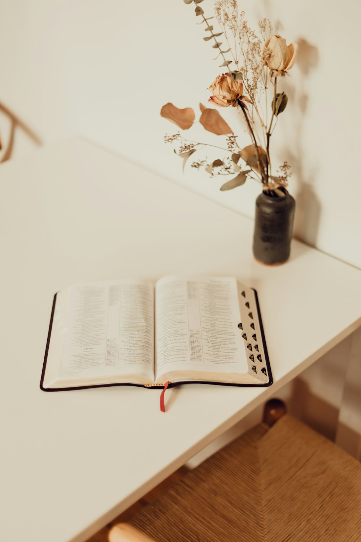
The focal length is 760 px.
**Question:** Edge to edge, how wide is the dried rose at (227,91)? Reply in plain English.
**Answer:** Something like 6.2cm.

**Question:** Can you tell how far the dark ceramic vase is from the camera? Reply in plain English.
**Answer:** About 121.8cm from the camera.

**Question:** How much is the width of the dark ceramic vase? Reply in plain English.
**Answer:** Somewhere near 6.1cm.

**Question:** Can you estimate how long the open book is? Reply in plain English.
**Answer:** It comes to about 31.8cm.

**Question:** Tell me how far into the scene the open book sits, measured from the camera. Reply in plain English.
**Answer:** About 114.0cm from the camera.

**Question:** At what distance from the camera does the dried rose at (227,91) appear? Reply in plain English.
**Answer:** Estimated at 108.3cm.

